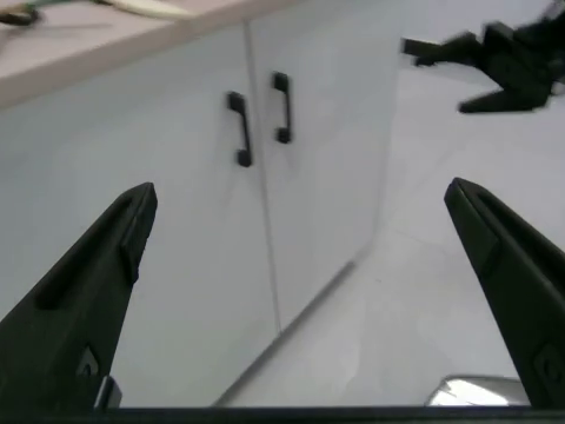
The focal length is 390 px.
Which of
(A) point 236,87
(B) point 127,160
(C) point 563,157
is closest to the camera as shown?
(B) point 127,160

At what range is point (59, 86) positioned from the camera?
0.327 m

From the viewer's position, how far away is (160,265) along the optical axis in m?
0.508

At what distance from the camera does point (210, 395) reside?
73.2cm

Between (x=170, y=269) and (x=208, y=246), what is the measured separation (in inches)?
2.70

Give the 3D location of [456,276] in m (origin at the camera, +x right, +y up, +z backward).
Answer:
(0.478, -0.178, -1.081)

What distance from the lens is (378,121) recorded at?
830mm

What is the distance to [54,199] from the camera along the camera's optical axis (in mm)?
369

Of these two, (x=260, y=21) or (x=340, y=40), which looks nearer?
(x=260, y=21)

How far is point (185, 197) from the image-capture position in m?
0.498

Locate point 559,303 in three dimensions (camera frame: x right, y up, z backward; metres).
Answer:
(0.058, -0.019, -0.082)

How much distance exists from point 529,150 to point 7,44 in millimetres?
1694

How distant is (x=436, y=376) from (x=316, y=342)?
28.3 centimetres

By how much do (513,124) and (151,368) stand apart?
68.83 inches

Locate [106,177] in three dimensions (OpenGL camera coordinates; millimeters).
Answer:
(-185, 36, -403)

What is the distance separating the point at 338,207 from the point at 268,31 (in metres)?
0.434

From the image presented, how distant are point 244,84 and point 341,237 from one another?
20.15 inches

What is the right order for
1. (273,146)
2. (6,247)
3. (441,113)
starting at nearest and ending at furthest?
(6,247), (273,146), (441,113)

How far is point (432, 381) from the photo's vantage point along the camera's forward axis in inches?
34.28

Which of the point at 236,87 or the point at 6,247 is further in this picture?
the point at 236,87

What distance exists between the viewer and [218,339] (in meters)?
0.682

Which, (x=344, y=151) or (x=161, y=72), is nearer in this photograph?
(x=161, y=72)

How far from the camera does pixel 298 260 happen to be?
2.626ft
